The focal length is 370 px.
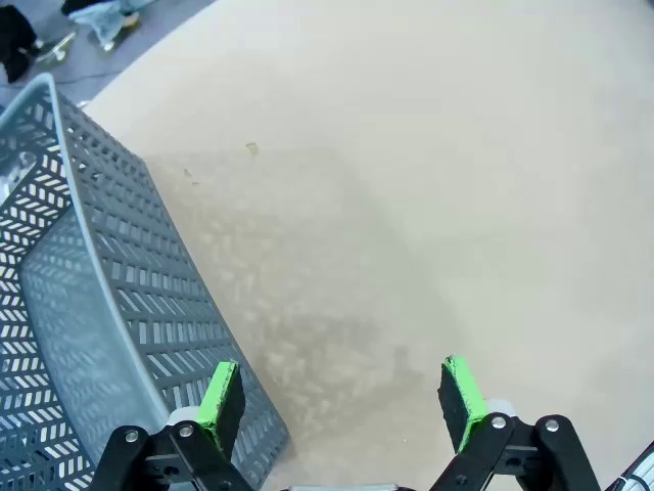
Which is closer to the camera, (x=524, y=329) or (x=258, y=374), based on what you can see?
(x=524, y=329)

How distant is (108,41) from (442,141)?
6.553 feet

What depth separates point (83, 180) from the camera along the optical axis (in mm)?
168

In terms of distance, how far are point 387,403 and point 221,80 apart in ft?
0.97

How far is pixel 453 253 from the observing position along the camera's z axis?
244 mm

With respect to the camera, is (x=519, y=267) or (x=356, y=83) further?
(x=356, y=83)

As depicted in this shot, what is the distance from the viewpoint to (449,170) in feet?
0.83

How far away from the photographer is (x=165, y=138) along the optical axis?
29.6 centimetres

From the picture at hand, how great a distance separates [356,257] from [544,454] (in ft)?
0.62

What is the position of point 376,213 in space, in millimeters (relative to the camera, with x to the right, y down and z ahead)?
(34, -26, 257)

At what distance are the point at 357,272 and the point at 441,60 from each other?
18.7cm

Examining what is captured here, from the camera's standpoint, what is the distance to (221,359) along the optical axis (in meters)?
0.22

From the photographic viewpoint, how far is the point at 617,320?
0.22m

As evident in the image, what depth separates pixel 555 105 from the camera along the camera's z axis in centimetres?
24.8

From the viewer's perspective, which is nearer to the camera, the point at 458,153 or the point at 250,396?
the point at 250,396

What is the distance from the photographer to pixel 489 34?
0.871ft

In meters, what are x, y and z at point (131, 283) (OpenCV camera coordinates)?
(-0.101, 0.017, 0.171)

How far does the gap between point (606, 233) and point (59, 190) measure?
18.17 inches

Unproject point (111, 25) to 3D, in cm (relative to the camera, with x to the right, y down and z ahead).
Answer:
(-110.9, -115.3, 141.4)

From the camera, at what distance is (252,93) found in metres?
0.29

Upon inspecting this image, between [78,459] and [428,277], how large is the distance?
345 millimetres
